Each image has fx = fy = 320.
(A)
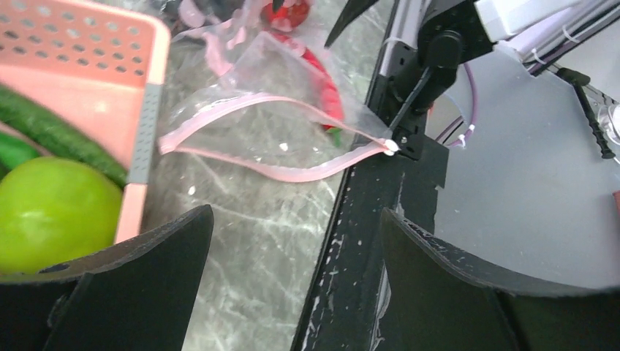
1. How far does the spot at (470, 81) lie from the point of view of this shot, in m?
0.516
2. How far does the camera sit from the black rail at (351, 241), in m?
0.324
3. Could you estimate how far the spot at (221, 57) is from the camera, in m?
0.285
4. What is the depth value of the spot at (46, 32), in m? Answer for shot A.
0.250
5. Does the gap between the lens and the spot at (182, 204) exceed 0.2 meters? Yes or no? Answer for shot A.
yes
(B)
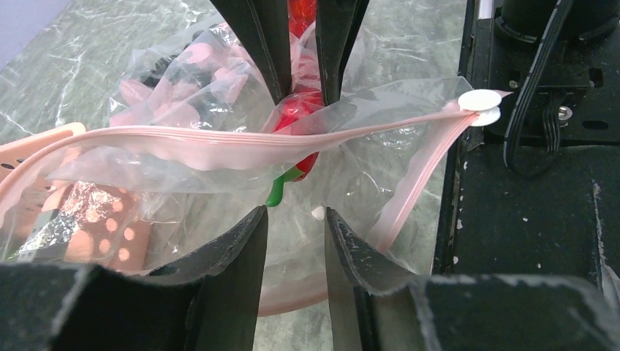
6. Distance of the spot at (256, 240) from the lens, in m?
0.113
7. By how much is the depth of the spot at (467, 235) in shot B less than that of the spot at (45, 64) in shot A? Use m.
0.106
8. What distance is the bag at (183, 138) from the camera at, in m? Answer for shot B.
0.105
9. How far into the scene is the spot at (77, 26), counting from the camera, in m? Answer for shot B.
0.526
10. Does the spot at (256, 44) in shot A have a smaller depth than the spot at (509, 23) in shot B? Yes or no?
no
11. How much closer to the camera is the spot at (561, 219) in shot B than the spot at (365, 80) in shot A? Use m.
0.273
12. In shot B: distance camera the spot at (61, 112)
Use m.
0.389
